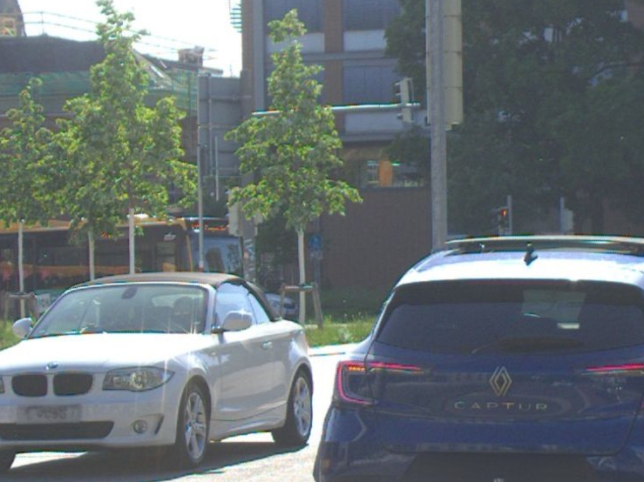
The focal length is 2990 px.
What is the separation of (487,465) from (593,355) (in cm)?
63

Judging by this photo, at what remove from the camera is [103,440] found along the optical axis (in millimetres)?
21047

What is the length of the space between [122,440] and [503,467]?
9174mm

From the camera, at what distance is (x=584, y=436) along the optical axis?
12.1m

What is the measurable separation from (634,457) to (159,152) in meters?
37.8

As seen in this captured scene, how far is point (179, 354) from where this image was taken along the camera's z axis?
70.0 feet

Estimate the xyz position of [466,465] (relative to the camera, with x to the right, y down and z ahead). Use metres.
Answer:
(0.59, 0.91, 12.19)

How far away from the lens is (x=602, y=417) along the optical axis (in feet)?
39.8

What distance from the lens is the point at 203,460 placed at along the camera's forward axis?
2133 centimetres

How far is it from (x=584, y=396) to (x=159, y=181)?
38075 millimetres

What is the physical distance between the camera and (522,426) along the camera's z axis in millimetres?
12180

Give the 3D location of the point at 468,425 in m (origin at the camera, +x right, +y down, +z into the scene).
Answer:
(0.60, 0.75, 12.22)

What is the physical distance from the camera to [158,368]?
21.1 meters

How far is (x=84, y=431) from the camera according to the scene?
21300 millimetres

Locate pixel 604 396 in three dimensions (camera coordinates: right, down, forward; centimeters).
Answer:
(114, 62, 1212)

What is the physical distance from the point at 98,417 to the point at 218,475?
3.37ft

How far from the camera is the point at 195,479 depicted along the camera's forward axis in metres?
20.2
